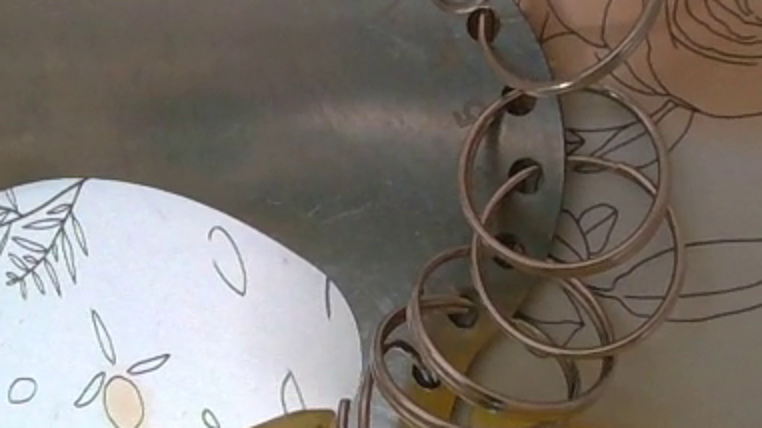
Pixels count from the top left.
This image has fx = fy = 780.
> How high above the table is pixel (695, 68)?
It's 0 mm up.
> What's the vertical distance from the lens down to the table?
The camera is at 89 mm.
